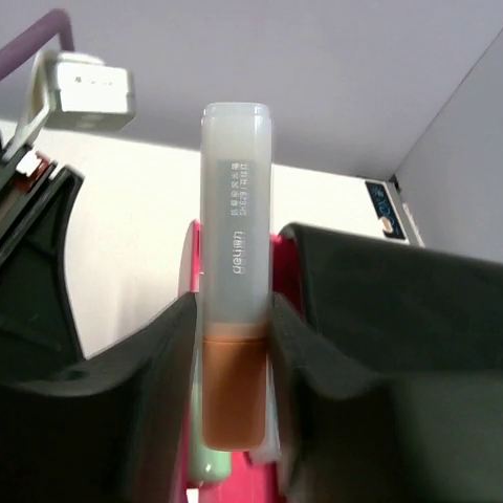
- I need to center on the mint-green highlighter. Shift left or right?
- I'm going with left.
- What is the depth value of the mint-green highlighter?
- The camera is 0.184 m from the mint-green highlighter.
